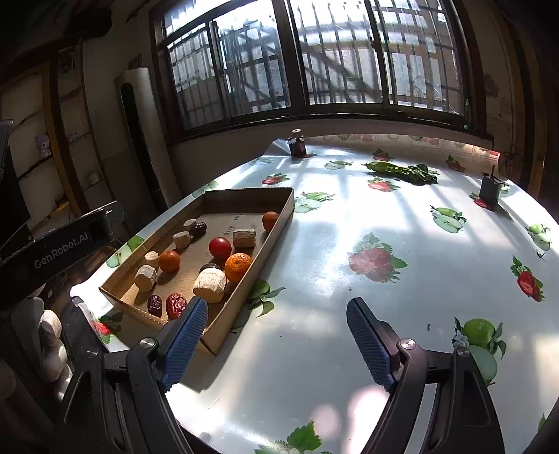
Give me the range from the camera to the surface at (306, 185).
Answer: It's 471 millimeters away.
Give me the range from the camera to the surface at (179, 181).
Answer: It's 2022 millimeters away.
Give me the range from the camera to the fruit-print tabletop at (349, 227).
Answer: It's 310 millimeters away.
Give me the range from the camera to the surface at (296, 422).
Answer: It's 116 millimeters away.
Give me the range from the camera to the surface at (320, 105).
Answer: It's 1256 millimeters away.
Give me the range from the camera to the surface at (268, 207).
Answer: It's 401 millimeters away.
